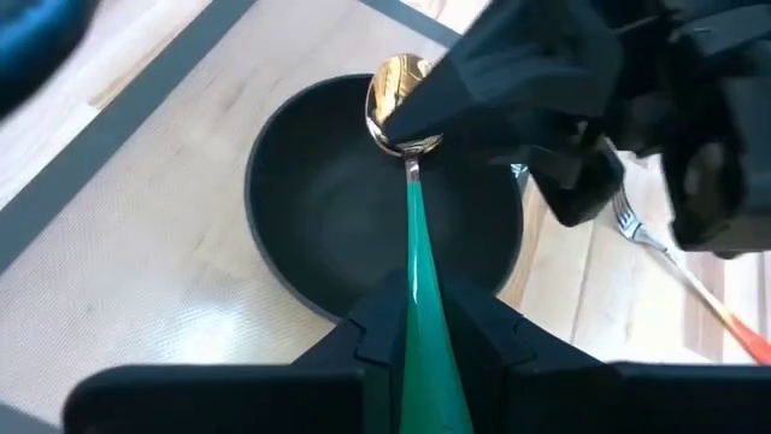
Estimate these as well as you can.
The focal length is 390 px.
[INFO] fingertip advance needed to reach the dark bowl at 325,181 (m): 0.149
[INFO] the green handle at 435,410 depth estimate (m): 0.078
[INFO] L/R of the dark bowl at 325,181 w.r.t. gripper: left
